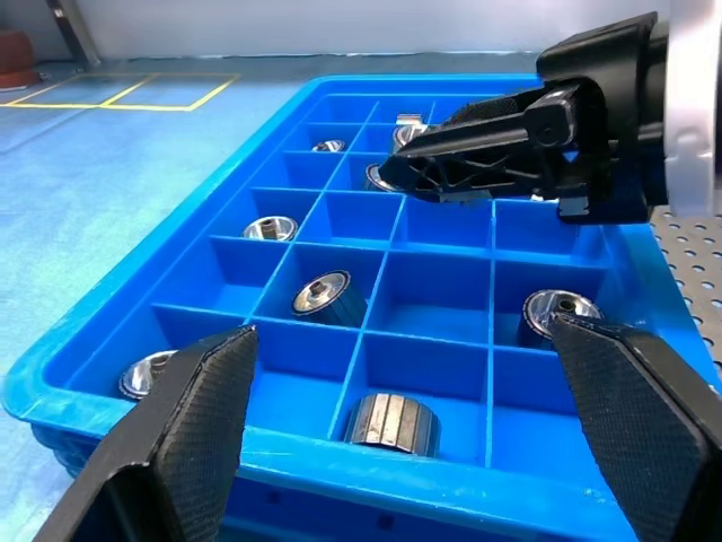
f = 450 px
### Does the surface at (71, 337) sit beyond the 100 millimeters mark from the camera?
yes

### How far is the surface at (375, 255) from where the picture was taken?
It's roughly 217 millimeters from the lens.

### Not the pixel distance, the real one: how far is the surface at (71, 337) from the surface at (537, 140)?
Best guess: 174 millimeters.

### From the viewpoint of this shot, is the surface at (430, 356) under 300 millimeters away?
yes

